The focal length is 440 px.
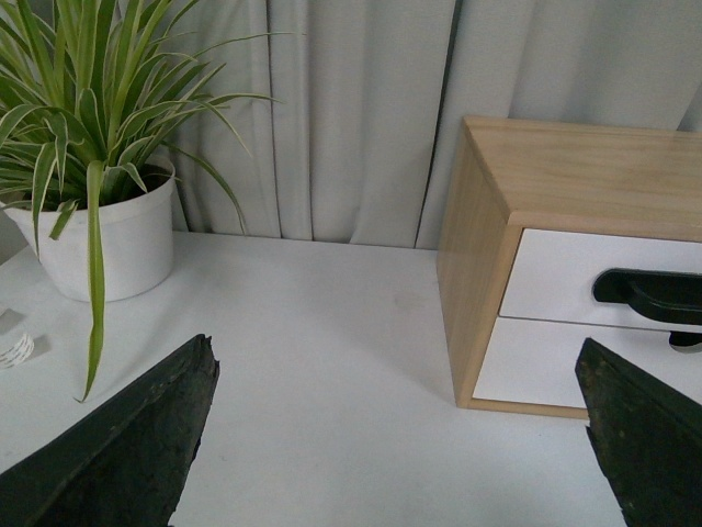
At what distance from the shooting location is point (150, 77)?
1.609 ft

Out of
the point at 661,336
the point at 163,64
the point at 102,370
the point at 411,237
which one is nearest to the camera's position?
the point at 661,336

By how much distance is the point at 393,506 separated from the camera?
0.347 m

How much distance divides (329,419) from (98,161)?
33.3 cm

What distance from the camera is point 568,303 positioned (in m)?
0.339

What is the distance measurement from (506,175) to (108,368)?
432 millimetres

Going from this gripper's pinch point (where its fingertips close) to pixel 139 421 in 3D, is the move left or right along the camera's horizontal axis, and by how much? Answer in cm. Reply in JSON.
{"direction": "left", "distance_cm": 4.4}

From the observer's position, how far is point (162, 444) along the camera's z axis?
0.258ft

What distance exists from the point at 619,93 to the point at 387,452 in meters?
0.493

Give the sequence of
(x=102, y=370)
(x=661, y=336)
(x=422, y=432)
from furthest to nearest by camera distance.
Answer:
1. (x=102, y=370)
2. (x=422, y=432)
3. (x=661, y=336)

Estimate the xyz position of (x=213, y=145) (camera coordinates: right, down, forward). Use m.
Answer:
(-0.189, -0.170, 0.600)

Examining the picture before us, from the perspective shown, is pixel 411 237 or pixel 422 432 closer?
pixel 422 432

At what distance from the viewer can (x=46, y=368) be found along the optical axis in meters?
0.447

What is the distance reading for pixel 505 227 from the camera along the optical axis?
31.6cm

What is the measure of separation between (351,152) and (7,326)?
0.466 metres

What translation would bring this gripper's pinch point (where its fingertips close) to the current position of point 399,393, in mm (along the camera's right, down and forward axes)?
(41, 104, 342)

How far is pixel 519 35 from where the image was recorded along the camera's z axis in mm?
479

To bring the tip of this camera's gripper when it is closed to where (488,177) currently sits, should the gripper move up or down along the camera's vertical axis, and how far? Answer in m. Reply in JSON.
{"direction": "up", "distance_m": 0.101}

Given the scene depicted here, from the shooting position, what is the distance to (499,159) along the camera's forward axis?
403 mm

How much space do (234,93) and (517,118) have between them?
35.9 cm

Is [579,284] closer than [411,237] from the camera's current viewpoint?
Yes

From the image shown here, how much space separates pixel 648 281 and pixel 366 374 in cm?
26.9

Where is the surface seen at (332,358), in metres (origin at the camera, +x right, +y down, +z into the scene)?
(-0.020, 0.098, 0.482)

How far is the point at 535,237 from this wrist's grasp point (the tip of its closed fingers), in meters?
0.249

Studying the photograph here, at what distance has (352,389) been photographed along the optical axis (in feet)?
1.465

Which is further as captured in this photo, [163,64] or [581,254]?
[163,64]

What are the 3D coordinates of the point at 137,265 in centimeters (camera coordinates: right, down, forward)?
(-25.8, -0.5, 52.6)
